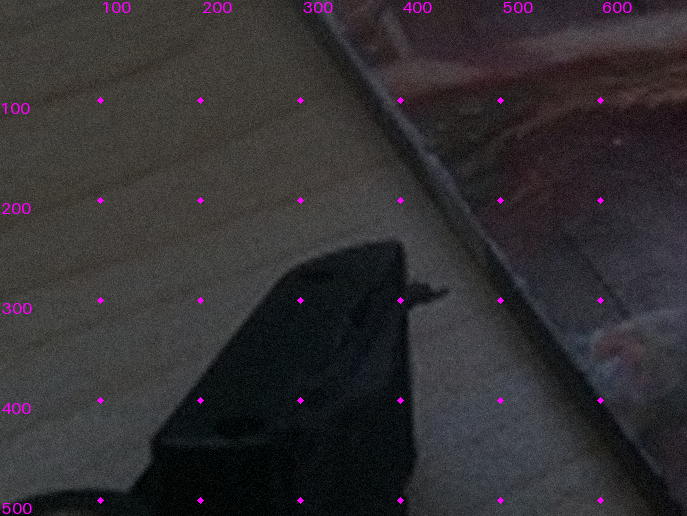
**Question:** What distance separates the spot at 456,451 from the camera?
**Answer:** 4.3 inches

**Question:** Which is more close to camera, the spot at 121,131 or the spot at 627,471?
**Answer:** The spot at 627,471

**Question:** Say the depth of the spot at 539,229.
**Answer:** 4.7 inches

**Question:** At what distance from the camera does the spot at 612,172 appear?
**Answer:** 4.8 inches

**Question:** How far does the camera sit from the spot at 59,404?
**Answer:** 4.5 inches

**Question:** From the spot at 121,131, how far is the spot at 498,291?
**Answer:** 1.9 inches

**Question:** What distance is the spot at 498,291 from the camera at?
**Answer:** 4.7 inches

